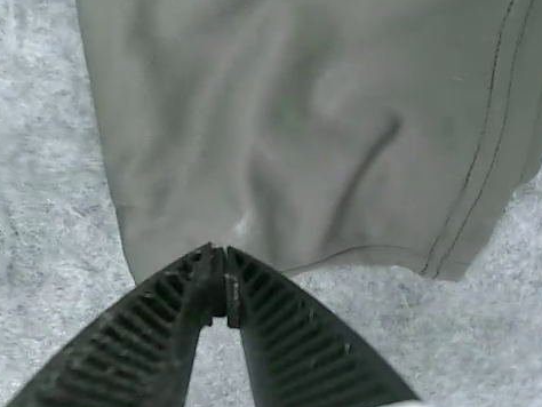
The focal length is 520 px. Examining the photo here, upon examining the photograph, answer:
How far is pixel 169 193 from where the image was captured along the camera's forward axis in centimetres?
21.3

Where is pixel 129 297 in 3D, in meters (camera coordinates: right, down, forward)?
(-0.029, 0.020, 0.108)

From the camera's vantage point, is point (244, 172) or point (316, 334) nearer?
point (316, 334)

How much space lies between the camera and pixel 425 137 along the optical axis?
217 millimetres

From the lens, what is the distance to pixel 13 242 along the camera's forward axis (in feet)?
0.763

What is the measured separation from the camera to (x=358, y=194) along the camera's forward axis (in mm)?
223

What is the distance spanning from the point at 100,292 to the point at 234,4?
14.4 centimetres

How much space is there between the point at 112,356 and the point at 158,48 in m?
0.133

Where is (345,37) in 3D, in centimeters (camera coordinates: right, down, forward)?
(2.9, -6.4, 20.0)

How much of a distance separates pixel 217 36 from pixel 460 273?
15.7 centimetres

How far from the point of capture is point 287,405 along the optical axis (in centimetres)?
8.7

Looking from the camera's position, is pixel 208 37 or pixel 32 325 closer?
pixel 208 37

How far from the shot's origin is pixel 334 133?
0.690 feet

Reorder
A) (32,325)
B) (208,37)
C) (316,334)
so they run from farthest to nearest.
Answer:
(32,325) → (208,37) → (316,334)

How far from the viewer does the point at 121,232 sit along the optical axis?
8.71 inches

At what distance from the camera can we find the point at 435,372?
0.272 metres

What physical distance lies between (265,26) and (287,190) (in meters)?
0.065

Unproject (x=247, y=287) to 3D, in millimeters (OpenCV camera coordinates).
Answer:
(-5, 19, 117)

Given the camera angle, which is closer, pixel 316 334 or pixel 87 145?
pixel 316 334

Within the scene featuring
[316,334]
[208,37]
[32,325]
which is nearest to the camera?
[316,334]

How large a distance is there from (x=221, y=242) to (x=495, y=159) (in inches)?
4.87

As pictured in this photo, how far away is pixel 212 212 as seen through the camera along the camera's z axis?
215mm
